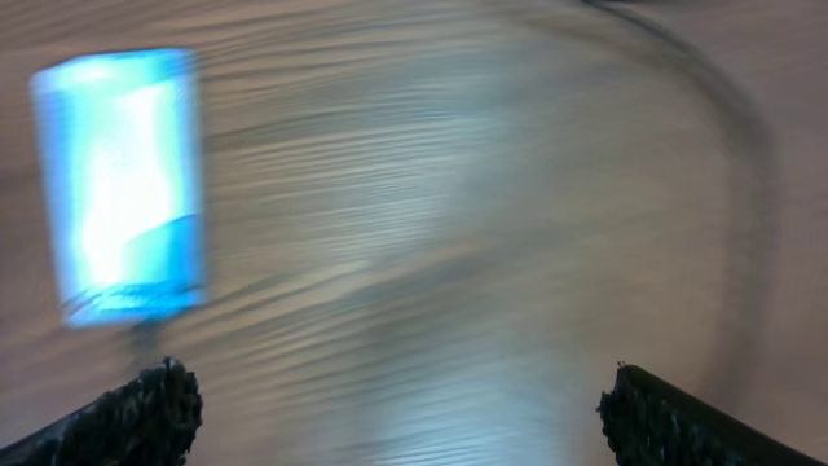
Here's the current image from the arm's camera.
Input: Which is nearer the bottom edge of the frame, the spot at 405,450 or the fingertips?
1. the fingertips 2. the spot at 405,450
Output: 2. the spot at 405,450
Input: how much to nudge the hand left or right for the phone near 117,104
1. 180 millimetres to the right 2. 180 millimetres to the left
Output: 2. 180 millimetres to the left
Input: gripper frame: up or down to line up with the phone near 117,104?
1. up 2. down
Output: 1. up
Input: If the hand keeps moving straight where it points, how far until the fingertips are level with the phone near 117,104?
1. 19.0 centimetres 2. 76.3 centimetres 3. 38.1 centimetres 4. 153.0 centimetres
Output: 1. 19.0 centimetres
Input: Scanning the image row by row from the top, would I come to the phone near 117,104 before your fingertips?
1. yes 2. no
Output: 1. yes
